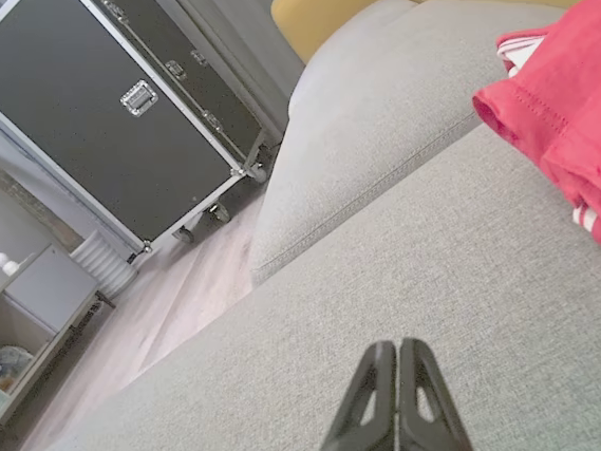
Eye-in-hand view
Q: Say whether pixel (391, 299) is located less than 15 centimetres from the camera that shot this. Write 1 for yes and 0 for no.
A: 0
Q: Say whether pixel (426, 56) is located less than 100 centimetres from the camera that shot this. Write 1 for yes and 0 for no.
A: 1
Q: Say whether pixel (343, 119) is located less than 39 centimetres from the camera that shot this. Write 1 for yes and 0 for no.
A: 0
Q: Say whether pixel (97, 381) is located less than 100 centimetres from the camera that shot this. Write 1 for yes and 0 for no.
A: 0
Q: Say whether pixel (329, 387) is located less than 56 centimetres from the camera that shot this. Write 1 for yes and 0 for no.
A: 1
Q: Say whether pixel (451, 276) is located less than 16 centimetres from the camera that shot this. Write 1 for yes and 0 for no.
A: 0
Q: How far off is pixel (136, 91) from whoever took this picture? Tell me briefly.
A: Somewhere near 267.6 centimetres.
